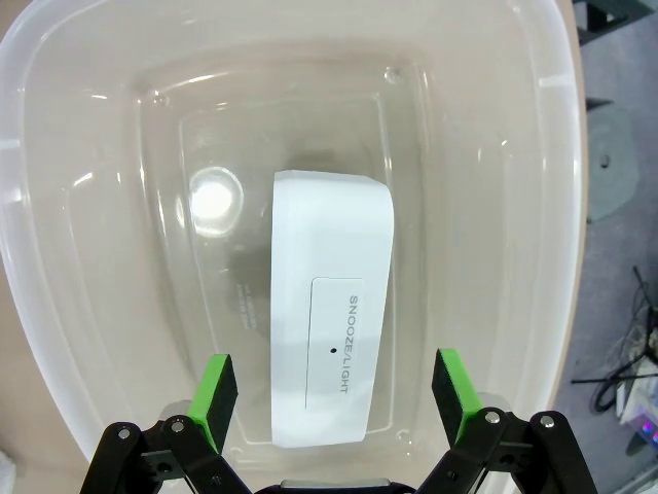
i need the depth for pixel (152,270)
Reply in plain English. Pixel (152,270) sits 21.3 centimetres from the camera.
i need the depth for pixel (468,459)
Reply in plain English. Pixel (468,459) sits 9.0 centimetres from the camera.
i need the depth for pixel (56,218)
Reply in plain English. Pixel (56,218) sits 19.7 centimetres from the camera.
